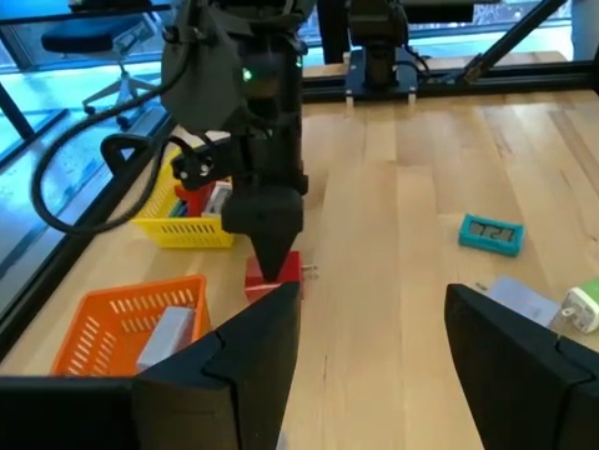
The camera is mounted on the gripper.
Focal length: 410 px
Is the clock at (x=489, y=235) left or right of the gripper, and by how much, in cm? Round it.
Around 15 centimeters right.
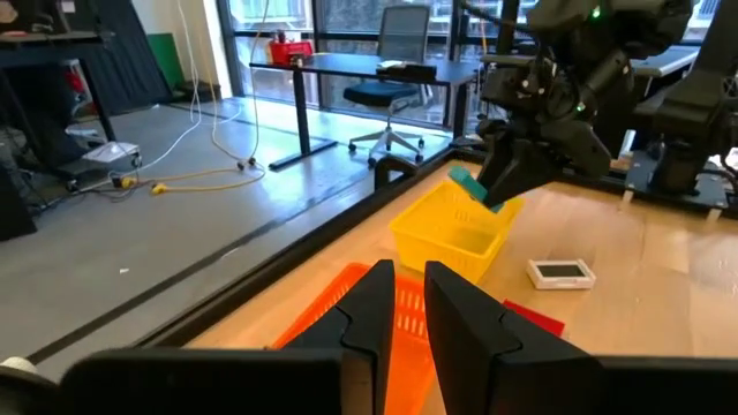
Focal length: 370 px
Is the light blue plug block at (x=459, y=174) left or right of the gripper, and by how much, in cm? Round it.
Around 8 centimeters right.
